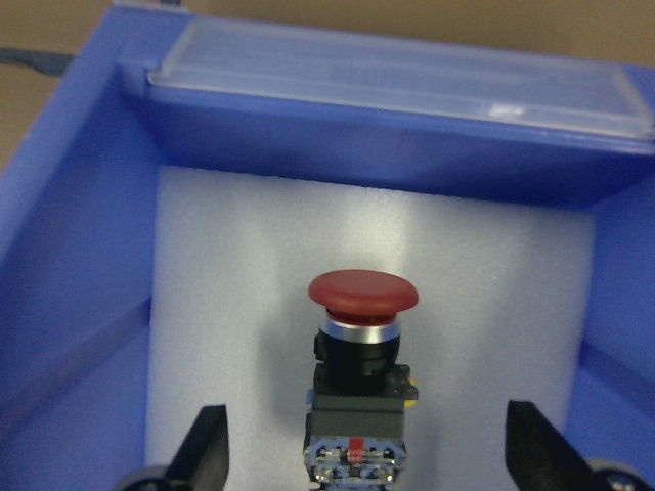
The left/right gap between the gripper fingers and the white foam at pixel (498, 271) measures 56 millimetres to the right.
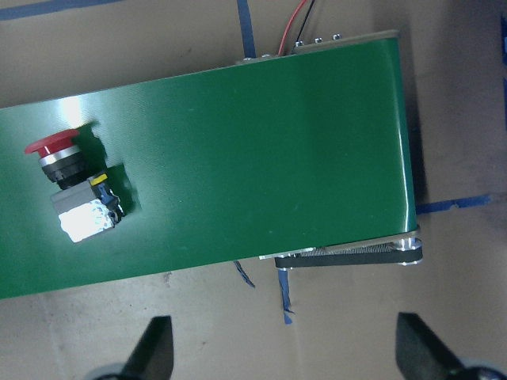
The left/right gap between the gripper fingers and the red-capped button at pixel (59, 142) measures 157 millimetres to the left.
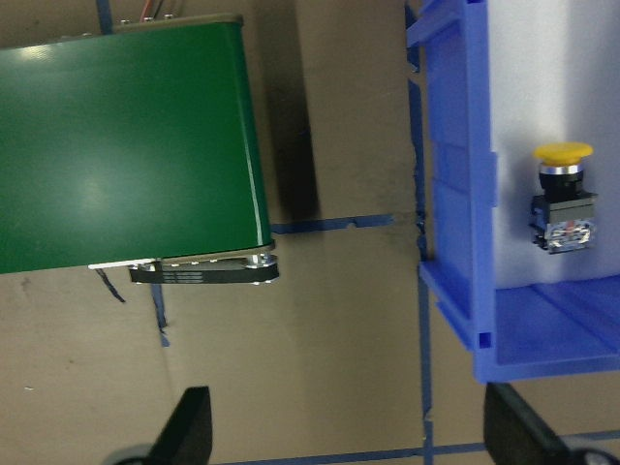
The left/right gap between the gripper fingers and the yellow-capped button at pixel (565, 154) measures 176 millimetres to the right.
